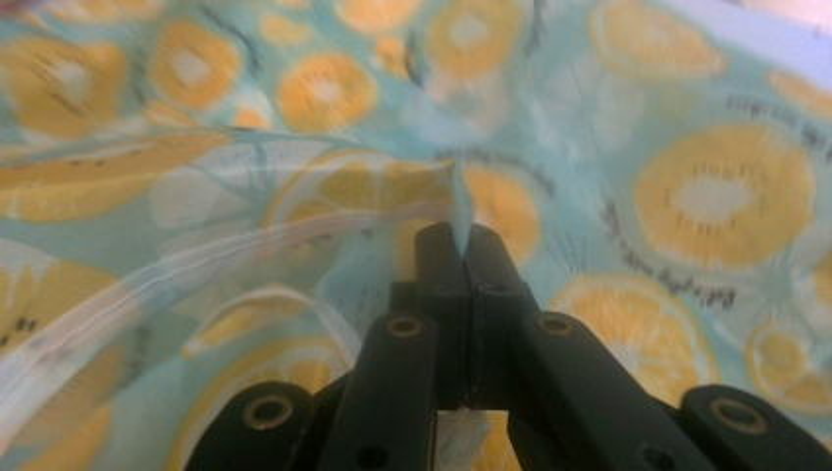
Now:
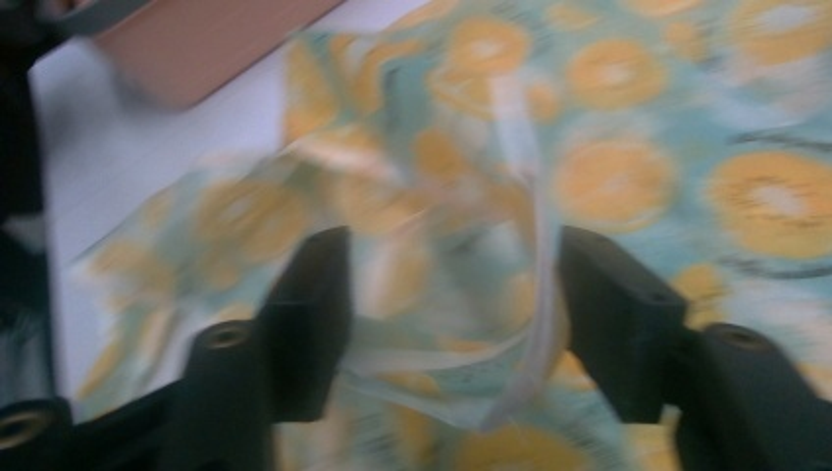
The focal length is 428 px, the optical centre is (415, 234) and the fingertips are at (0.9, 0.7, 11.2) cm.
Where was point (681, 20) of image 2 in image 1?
[392, 33]
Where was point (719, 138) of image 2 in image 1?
[426, 155]
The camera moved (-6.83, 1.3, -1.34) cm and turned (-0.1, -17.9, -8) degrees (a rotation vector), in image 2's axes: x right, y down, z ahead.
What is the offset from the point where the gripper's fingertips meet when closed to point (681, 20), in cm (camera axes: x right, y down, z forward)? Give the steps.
Same point in image 1: (392, 33)
Lens distortion: small
Without the rotation = (392, 33) rotated by (0.1, 17.9, 8) degrees = (558, 32)
Parallax in x = 558 - 681 = -123 px
Pixels from centre = 558 - 415 = 143 px
Depth = (focal length * move right - pixels from centre * move ahead) / parallax = (428 * (-6.83) - 143 * (-1.34)) / (-123) = (-2923.24 - (-191.62)) / (-123) = -2731.62 / (-123) = 22.2 cm
Right of the camera ~ 14.0 cm
Down from the camera ~ -11.3 cm
Offset = (right, down, depth) - fingertips = (14.0, -11.3, 22.2) - (0.9, 0.7, 11.2) = (13.1, -12.0, 11.0) cm
Would closing now pinch that exact spot? no
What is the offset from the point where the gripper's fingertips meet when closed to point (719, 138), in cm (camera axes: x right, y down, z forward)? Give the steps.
Same point in image 1: (426, 155)
Lens distortion: small
Without the rotation = (426, 155) rotated by (0.1, 17.9, 8) degrees = (577, 161)
Parallax in x = 577 - 719 = -142 px
Pixels from centre = 577 - 415 = 162 px
Depth = (focal length * move right - pixels from centre * move ahead) / parallax = (428 * (-6.83) - 162 * (-1.34)) / (-142) = (-2923.24 - (-217.08)) / (-142) = -2706.16 / (-142) = 19.1 cm
Right of the camera = (x - centre x) * depth / focal length = (719 - 415) * 19.1 / 428 = 13.6 cm
Down from the camera = (y - centre y) * depth / focal length = (138 - 234) * 19.1 / 428 = -4.3 cm
Offset = (right, down, depth) - fingertips = (13.6, -4.3, 19.1) - (0.9, 0.7, 11.2) = (12.7, -5.0, 7.9) cm
Would closing now pinch that exact spot? no
